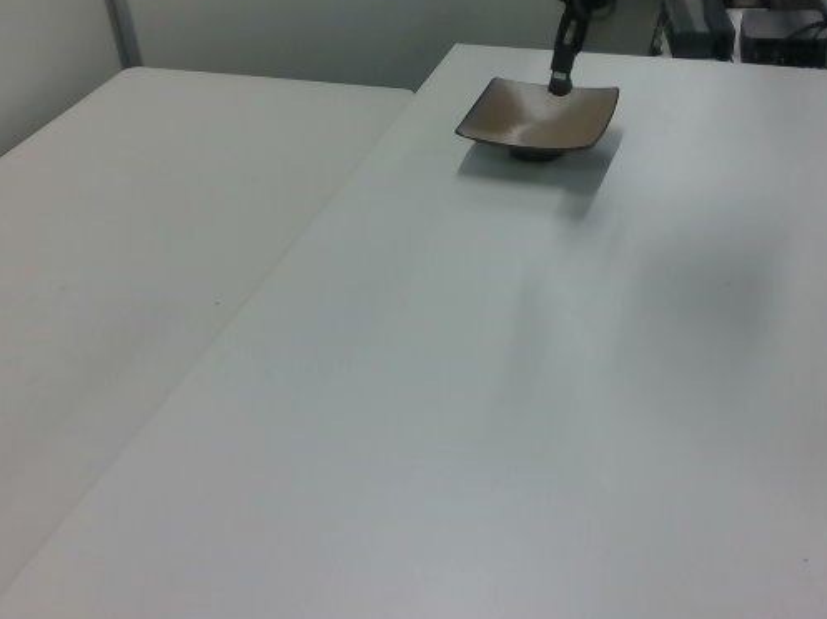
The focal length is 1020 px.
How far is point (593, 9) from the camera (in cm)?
124.4
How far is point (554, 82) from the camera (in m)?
1.33
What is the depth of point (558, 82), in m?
1.33
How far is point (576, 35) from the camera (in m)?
1.27
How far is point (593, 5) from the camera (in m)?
1.24
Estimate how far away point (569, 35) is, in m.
1.25
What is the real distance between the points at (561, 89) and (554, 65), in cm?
4.9
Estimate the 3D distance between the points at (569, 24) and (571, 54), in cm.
3.7
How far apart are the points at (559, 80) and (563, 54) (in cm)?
6.0
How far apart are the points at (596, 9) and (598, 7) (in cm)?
0.3
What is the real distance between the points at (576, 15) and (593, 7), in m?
0.02
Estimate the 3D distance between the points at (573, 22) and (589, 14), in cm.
4.8
